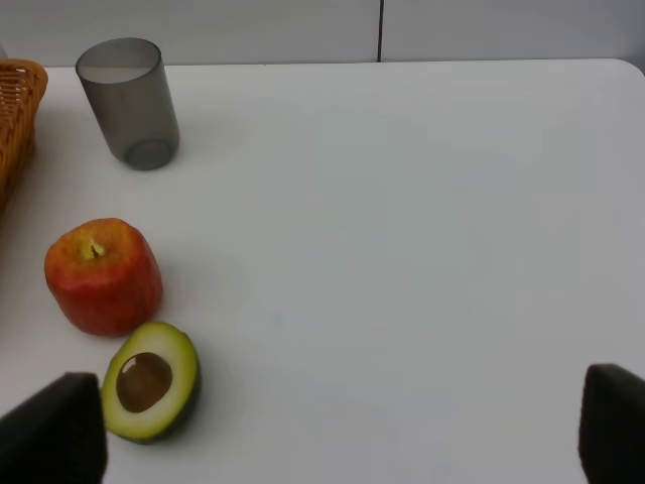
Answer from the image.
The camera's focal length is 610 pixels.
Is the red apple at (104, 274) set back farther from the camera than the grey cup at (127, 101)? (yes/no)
no
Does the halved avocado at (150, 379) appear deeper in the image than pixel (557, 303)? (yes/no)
no
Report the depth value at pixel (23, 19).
around 0.666 m
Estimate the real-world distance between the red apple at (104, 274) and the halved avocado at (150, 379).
around 0.080 m
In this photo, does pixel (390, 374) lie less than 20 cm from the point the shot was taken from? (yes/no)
no
